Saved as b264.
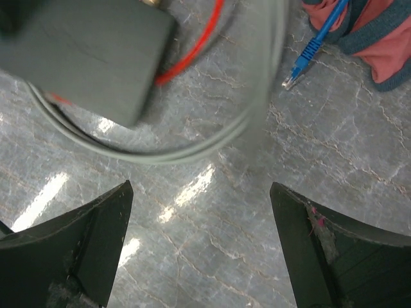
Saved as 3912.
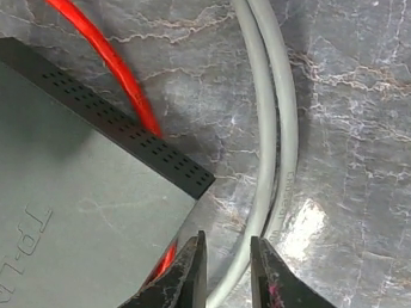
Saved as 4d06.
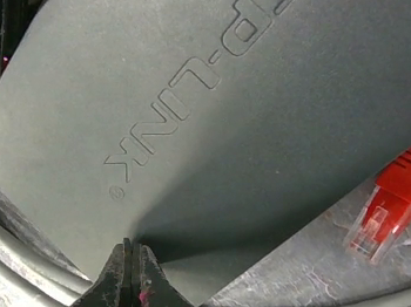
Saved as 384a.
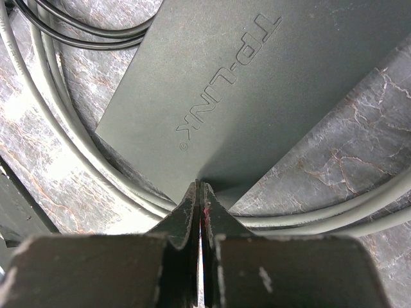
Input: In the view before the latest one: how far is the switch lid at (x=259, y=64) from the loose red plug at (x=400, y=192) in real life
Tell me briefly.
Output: Looks like 5.6 cm.
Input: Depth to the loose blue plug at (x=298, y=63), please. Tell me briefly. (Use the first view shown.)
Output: 21.7 cm from the camera.
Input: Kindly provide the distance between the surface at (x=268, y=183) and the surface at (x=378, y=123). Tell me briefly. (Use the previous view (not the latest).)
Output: ~3.2 cm
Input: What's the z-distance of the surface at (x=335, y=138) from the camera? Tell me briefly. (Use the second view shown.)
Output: Around 17.6 cm.
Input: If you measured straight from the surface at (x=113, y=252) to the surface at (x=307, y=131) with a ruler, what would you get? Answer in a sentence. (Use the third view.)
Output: They're about 6.6 cm apart.
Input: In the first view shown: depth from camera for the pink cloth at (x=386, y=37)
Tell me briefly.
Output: Somewhere near 18.6 cm.
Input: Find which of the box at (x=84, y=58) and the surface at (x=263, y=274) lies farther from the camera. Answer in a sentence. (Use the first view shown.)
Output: The farther one is the surface at (x=263, y=274).
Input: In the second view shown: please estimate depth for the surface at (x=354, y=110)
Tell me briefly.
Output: 17.1 cm.
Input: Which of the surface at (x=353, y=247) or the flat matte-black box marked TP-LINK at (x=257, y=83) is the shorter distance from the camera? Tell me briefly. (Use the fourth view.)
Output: Closer: the surface at (x=353, y=247)
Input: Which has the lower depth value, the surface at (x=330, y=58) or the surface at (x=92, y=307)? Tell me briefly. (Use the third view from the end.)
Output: Looks like the surface at (x=330, y=58).
